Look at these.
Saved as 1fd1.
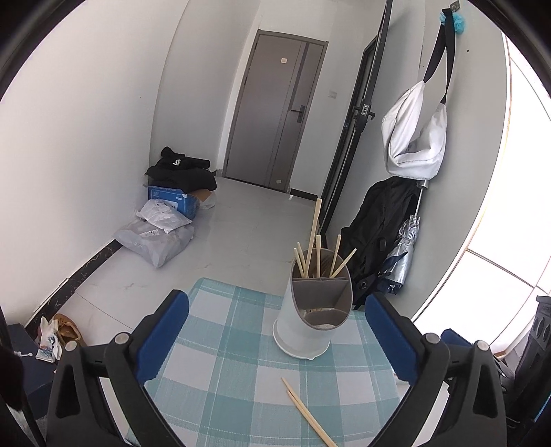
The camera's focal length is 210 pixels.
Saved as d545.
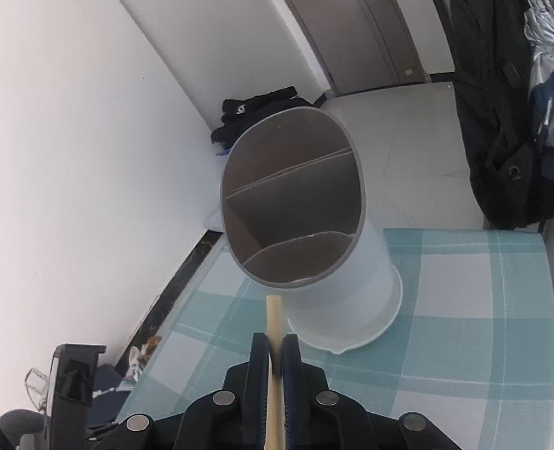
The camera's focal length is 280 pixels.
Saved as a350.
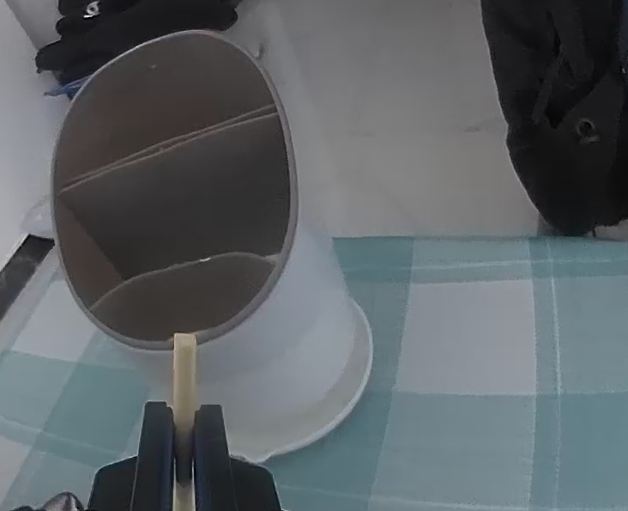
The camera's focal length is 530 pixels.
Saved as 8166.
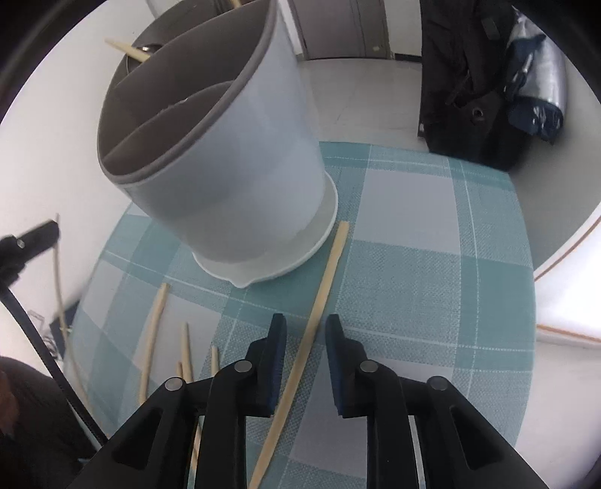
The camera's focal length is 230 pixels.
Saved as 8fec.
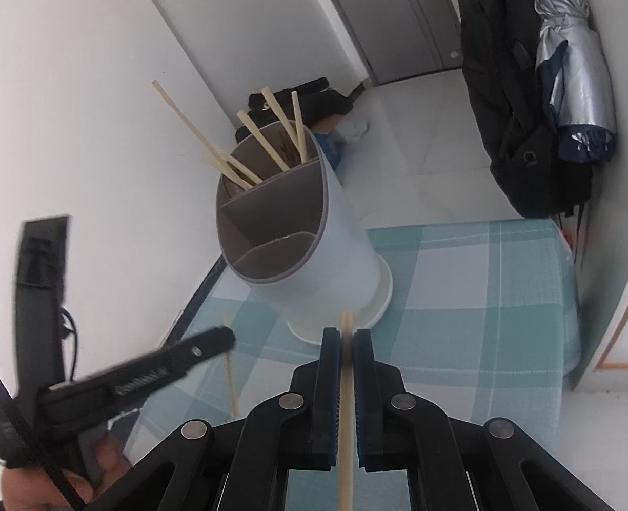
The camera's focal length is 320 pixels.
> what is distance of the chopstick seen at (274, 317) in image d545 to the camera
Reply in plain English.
Roughly 0.13 m.
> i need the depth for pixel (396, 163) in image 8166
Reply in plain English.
About 0.17 m.
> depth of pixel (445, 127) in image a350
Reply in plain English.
Pixel (445, 127) in image a350 sits about 1.13 m away.
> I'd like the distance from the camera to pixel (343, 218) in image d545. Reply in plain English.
Pixel (343, 218) in image d545 sits about 0.21 m away.
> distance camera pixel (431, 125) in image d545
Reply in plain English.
Roughly 1.29 m.
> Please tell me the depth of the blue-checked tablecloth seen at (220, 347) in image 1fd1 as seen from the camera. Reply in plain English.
0.32 m from the camera.
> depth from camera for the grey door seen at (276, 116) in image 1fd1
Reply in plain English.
The camera is 2.16 m from the grey door seen at (276, 116) in image 1fd1.
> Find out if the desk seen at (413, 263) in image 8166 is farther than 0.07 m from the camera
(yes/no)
Yes
